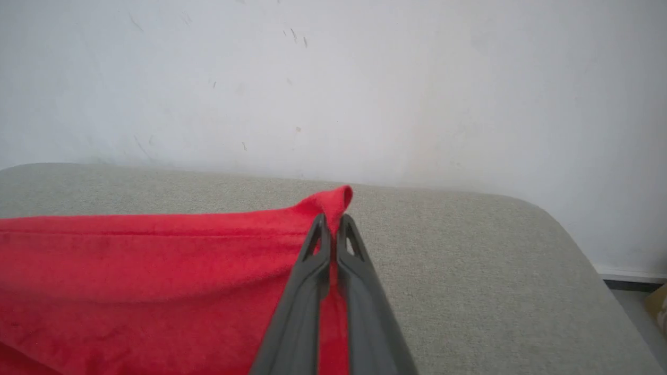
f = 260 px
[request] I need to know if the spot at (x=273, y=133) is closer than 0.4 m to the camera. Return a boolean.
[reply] False
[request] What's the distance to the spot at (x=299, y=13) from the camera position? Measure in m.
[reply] 0.393 m
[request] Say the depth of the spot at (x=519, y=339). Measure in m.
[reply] 0.241 m
